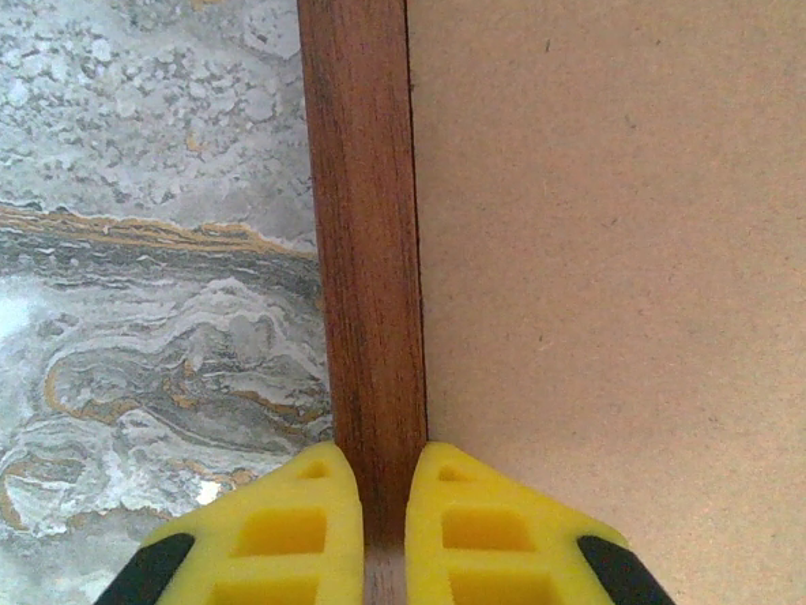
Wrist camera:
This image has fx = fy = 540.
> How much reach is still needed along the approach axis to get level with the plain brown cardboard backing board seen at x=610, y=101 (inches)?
1.0 inches
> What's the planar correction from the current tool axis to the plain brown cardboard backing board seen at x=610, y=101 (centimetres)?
Right by 3.8 centimetres / up by 6.0 centimetres
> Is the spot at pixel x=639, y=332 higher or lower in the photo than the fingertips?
Higher
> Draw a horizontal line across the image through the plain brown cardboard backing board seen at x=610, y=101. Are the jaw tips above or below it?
Below
